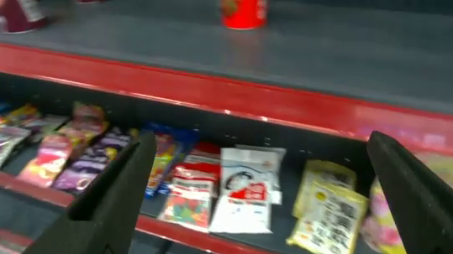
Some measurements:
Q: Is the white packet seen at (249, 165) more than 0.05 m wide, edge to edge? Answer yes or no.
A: Yes
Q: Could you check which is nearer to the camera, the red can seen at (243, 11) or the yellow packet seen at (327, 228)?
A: red can
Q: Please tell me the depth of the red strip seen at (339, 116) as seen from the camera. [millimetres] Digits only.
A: 284
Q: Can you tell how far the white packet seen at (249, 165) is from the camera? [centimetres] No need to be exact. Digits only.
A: 71
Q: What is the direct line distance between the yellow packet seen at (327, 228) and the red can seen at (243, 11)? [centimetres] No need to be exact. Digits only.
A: 47
